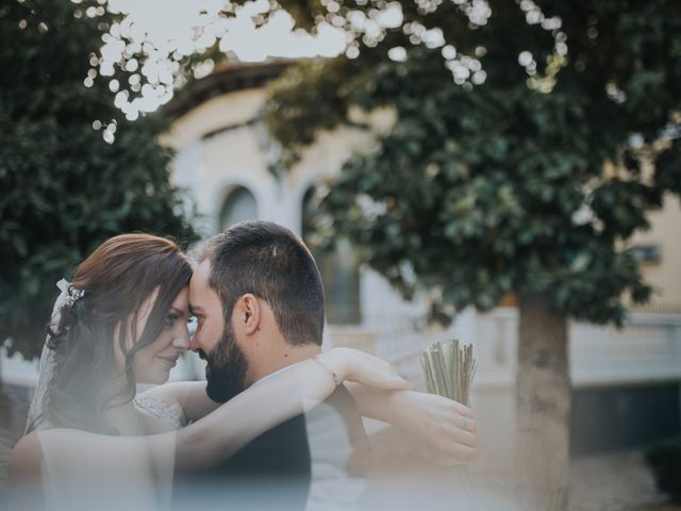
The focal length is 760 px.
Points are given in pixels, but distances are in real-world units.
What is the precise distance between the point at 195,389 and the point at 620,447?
12453 mm

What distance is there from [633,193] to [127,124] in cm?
417

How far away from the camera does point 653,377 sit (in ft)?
45.2

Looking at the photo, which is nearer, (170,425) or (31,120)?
(170,425)

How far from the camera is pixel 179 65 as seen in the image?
3934 millimetres

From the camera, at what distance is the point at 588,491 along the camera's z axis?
10227mm

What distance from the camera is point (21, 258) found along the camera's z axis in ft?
13.3

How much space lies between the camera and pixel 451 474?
7.27 ft

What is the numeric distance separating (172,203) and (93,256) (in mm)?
2046

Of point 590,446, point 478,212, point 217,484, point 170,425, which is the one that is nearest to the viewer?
point 217,484

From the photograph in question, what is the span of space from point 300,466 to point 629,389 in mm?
12830

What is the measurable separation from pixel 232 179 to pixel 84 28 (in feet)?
36.5

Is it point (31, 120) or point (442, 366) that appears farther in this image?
point (31, 120)

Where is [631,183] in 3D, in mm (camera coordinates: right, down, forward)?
(2445, -604, 6348)

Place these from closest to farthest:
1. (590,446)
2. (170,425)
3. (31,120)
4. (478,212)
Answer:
1. (170,425)
2. (31,120)
3. (478,212)
4. (590,446)

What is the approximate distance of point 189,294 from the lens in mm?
2291

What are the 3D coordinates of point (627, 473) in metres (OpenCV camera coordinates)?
(4.39, 3.33, 11.56)

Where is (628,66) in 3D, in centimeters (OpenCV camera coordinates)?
(242, -159, 635)

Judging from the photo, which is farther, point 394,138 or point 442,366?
point 394,138

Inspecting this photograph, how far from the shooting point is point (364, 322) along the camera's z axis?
12797 mm

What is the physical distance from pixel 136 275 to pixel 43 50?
8.18ft

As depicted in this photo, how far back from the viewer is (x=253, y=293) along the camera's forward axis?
2100 mm

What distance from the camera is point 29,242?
4102mm
